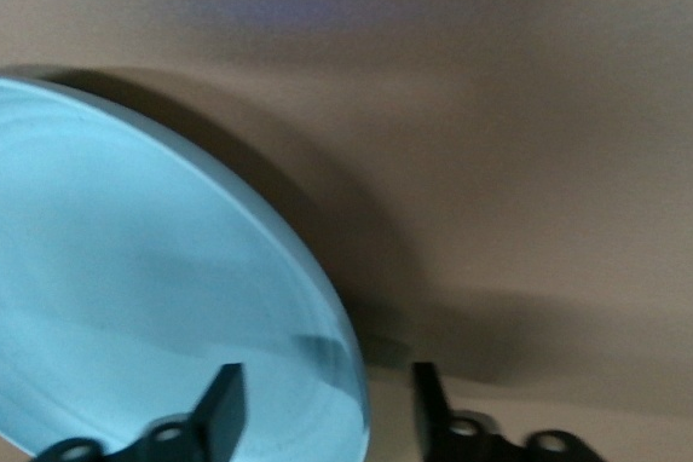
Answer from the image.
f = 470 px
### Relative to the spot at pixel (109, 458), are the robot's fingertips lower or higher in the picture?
higher

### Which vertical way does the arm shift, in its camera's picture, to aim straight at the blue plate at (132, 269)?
up

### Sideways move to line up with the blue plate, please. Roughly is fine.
7 centimeters to the left

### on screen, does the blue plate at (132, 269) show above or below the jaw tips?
above

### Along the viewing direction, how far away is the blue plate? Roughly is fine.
about 17 centimeters

